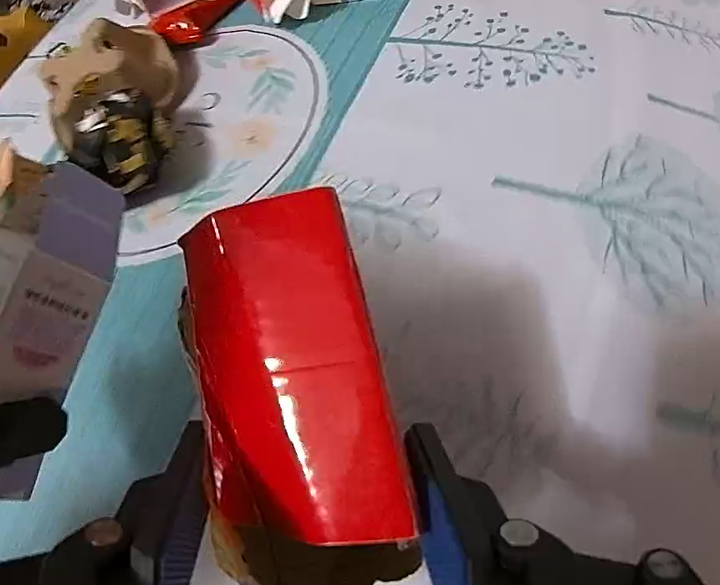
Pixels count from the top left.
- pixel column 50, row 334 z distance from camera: 13.1 cm
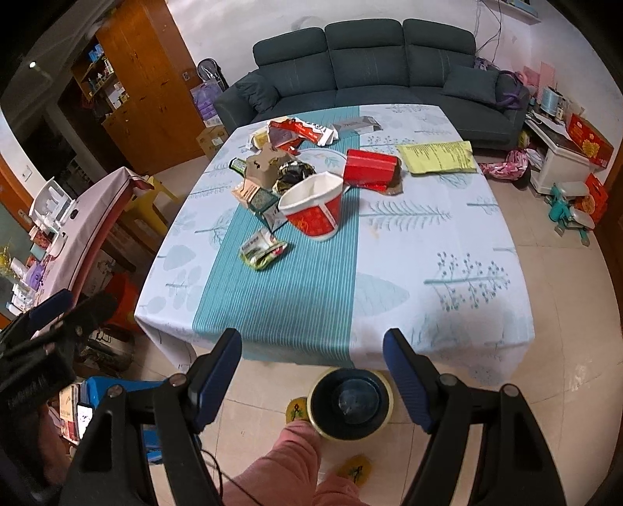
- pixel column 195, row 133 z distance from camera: 190.6 cm
